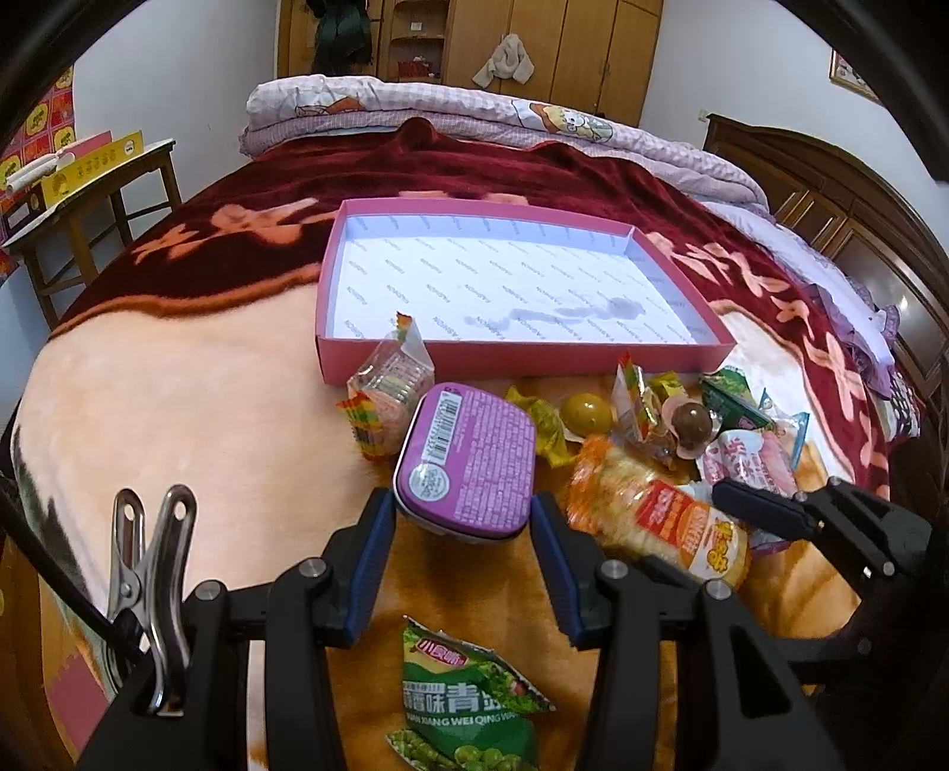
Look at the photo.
What's the grasp width for the purple tin?
about 4.5 centimetres

need distance the yellow candy at (x=585, y=413) to the purple tin at (x=462, y=477)
about 8.5 centimetres

